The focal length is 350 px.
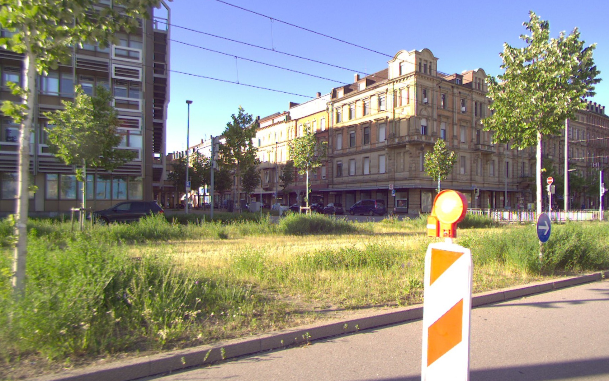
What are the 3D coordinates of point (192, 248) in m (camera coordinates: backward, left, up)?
(-9.96, 3.15, -1.56)

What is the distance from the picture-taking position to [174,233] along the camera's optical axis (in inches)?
530

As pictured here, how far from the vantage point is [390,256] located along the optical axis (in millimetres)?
7766

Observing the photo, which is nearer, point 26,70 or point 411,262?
point 26,70

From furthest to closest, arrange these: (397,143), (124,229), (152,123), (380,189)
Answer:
(380,189)
(397,143)
(152,123)
(124,229)

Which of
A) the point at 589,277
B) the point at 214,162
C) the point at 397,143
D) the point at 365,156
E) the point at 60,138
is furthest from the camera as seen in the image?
the point at 365,156

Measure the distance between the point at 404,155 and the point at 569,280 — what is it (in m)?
38.1

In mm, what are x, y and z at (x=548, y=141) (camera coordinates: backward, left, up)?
(-60211, -41936, 8055)

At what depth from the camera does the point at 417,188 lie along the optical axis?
42.0 m

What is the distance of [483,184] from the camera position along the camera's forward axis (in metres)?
46.4

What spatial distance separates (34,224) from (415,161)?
37.5 meters

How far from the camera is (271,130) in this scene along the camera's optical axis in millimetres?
68849

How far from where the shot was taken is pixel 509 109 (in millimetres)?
8357

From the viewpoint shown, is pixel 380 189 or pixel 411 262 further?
pixel 380 189

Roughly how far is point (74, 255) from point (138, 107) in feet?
95.5

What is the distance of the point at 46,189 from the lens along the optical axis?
95.6ft

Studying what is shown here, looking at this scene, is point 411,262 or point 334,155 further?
point 334,155

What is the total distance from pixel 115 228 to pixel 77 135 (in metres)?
4.34

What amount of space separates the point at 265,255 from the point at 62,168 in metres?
29.1

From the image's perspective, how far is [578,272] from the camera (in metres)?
6.64

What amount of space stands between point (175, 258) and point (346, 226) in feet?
33.2

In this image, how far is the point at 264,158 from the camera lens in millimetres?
67978

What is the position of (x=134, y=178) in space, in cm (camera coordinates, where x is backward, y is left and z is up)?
(-3644, 1734, 118)
